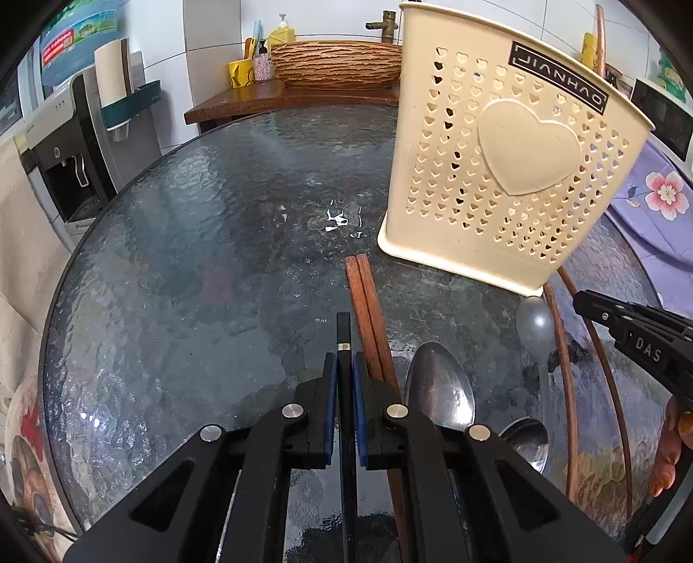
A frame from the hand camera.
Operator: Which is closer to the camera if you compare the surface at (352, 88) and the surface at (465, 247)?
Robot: The surface at (465, 247)
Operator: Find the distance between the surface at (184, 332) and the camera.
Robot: Approximately 14 cm
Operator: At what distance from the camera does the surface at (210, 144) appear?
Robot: Approximately 31 cm
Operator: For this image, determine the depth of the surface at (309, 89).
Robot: Approximately 54 cm
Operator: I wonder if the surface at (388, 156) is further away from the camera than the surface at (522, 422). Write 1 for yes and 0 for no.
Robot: 1
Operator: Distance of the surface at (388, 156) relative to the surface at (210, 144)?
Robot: Approximately 26 cm
